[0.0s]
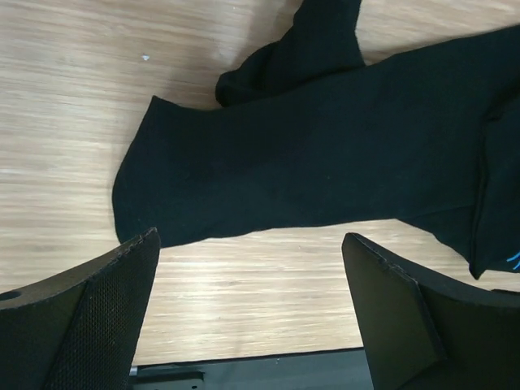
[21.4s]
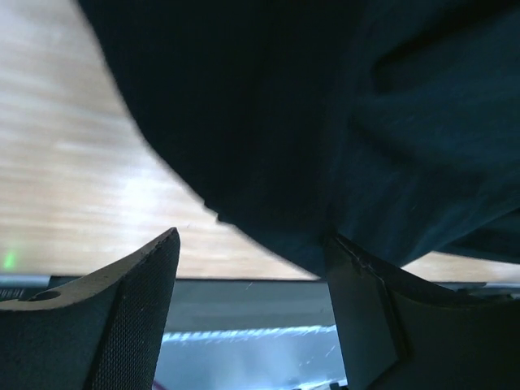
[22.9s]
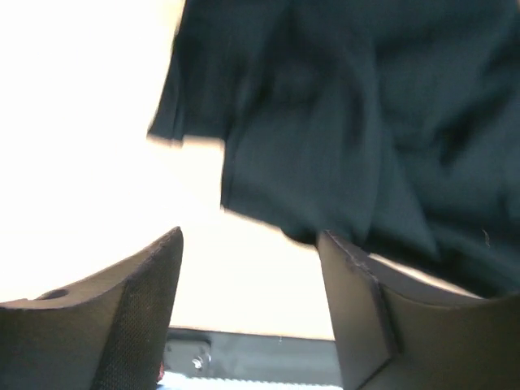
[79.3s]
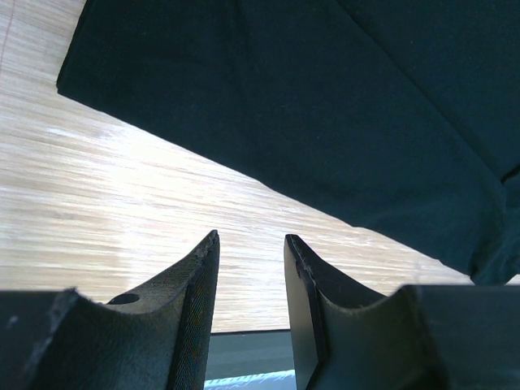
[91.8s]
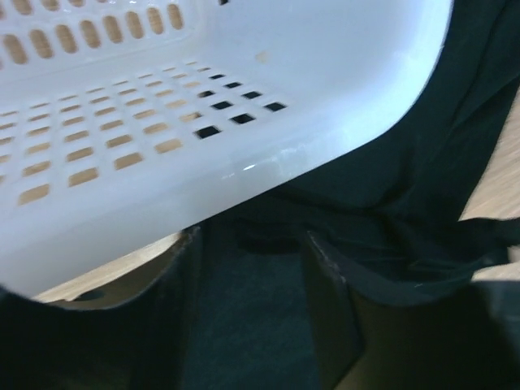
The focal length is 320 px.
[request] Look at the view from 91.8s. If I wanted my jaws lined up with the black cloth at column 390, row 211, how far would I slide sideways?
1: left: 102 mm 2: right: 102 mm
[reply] 2
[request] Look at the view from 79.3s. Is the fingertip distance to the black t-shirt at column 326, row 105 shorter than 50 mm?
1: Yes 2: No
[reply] 2
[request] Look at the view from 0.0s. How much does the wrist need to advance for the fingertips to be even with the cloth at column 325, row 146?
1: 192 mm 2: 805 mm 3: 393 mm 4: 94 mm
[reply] 4
